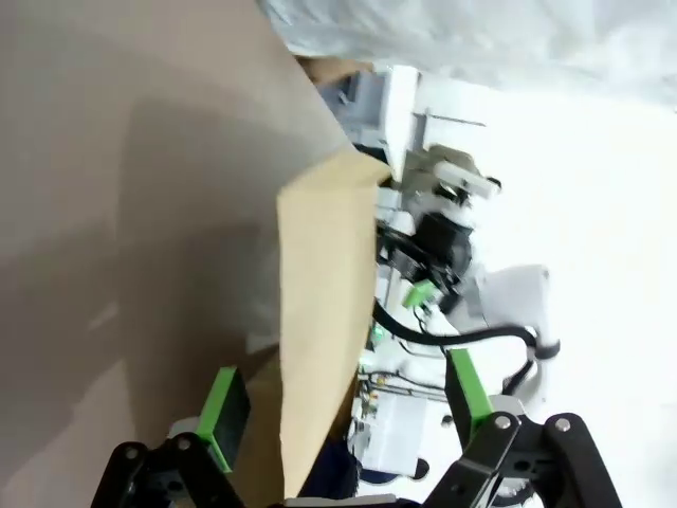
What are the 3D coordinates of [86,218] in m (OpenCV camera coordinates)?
(-0.097, -0.016, 0.124)

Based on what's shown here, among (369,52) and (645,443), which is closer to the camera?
(369,52)

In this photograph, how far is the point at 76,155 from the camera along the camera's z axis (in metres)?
0.113

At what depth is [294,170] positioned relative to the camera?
1.093ft

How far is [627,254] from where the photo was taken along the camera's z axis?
3146mm

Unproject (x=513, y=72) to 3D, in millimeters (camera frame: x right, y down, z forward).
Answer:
(141, -151, 261)

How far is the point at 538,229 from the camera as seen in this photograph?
3729 mm

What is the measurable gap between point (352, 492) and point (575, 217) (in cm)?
415.0

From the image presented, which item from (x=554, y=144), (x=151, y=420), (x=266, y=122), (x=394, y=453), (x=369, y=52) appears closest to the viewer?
(x=151, y=420)

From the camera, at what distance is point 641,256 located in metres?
3.089

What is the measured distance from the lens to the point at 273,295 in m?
0.345

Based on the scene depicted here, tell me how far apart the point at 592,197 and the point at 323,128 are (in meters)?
4.114

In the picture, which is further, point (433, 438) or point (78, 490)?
point (433, 438)

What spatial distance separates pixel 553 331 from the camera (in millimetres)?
500

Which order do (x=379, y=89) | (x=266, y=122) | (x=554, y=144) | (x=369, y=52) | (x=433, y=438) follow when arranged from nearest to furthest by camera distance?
(x=266, y=122), (x=369, y=52), (x=379, y=89), (x=433, y=438), (x=554, y=144)

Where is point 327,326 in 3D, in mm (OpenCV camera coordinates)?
(-6, 33, 190)

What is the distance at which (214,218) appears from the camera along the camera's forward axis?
221mm

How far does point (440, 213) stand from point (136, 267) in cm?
36.8

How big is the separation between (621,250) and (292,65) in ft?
13.532

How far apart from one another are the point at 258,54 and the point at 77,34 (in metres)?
0.144

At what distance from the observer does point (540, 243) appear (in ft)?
12.231

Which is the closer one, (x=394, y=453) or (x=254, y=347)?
(x=254, y=347)

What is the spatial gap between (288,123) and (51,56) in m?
0.220
